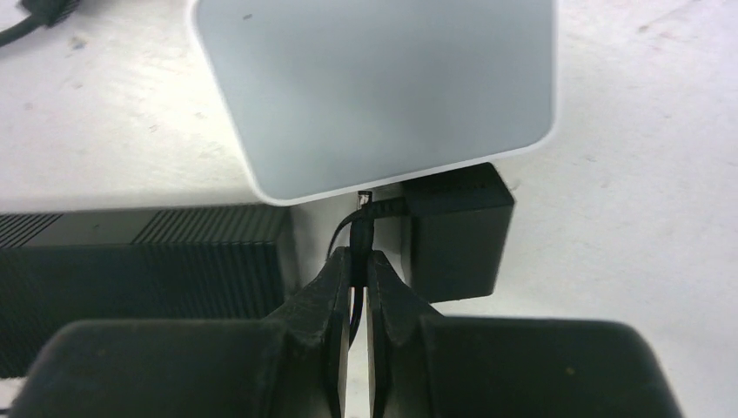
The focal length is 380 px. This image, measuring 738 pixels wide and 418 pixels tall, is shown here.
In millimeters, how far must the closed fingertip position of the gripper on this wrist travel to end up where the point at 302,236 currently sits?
28

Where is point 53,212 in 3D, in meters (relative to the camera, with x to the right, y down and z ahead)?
(-0.126, 0.002, 0.150)

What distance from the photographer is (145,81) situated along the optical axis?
13.0 centimetres

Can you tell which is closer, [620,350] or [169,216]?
[620,350]

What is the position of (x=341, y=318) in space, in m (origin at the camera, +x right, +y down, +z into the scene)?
(-0.006, 0.026, 0.090)

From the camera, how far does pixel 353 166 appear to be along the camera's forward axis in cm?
12.5

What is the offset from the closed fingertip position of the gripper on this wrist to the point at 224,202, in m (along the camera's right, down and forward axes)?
(-0.054, -0.021, 0.004)

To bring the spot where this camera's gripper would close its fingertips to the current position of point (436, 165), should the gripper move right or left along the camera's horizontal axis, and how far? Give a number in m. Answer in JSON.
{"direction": "right", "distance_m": 0.026}

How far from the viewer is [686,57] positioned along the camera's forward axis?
0.134 m

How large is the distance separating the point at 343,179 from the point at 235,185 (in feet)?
0.164

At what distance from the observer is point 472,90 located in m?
0.114

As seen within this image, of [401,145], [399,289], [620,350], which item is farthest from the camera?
[401,145]

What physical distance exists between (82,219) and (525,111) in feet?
0.544

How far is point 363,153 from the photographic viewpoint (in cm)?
12.3

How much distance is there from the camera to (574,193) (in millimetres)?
158

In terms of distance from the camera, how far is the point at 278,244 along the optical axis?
0.447ft

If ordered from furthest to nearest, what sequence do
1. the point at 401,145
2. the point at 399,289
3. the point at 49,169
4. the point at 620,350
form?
the point at 49,169
the point at 401,145
the point at 399,289
the point at 620,350

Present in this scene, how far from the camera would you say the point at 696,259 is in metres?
0.179

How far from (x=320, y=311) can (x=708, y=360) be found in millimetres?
255

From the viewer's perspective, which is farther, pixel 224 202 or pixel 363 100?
pixel 224 202

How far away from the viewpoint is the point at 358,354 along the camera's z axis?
20.0cm

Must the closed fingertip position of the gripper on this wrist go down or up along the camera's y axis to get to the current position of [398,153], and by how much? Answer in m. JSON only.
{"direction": "up", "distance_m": 0.036}

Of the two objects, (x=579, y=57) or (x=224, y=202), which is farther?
(x=224, y=202)

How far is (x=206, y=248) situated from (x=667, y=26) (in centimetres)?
17.7

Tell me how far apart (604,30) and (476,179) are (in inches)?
2.62

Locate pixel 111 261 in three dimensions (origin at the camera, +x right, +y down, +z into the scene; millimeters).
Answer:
(-92, 19, 135)
